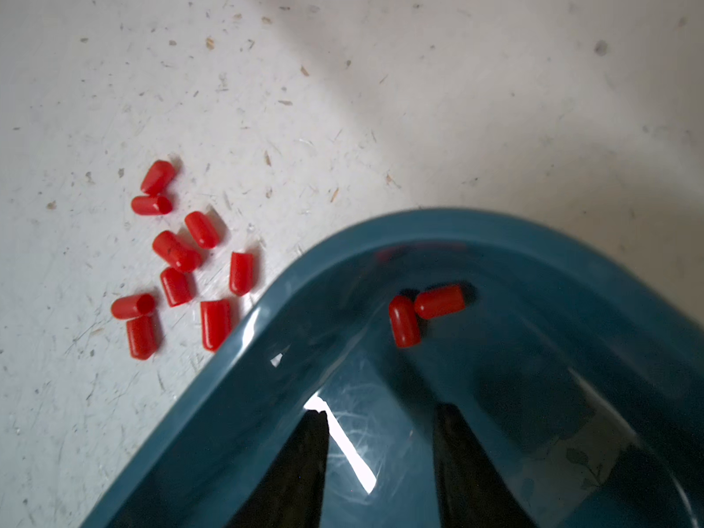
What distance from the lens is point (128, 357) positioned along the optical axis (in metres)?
0.16

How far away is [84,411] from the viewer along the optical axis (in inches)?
6.80

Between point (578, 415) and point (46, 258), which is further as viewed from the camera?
point (46, 258)

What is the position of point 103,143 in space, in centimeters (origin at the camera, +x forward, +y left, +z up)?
(16.8, 13.3, 6.1)

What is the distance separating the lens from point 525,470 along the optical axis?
10.7 cm

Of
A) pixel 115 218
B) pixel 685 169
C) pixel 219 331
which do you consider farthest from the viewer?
pixel 115 218

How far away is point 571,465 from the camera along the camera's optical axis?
103 mm

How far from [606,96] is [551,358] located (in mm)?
91

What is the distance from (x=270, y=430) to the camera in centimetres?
13.4

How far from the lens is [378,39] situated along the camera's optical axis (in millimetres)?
125

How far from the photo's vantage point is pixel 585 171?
0.340 feet

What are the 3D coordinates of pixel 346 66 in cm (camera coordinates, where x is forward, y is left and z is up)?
(12.9, 0.2, 8.0)

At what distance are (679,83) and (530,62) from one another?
50mm

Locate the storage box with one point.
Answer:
(448,224)

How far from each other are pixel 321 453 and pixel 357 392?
3.6 cm

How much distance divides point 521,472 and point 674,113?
132mm

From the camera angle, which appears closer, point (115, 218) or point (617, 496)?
point (617, 496)

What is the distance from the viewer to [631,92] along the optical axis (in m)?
0.10
